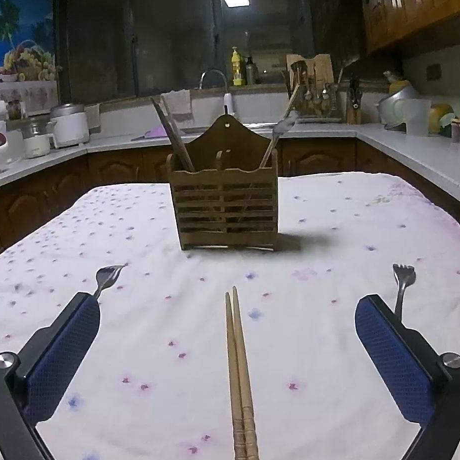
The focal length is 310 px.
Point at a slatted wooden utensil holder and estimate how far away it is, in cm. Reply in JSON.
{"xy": [225, 204], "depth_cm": 41.3}
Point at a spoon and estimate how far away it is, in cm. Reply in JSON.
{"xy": [106, 277], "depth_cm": 36.9}
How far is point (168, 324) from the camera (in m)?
0.286
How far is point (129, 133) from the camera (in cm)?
208.0
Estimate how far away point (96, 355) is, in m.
0.242
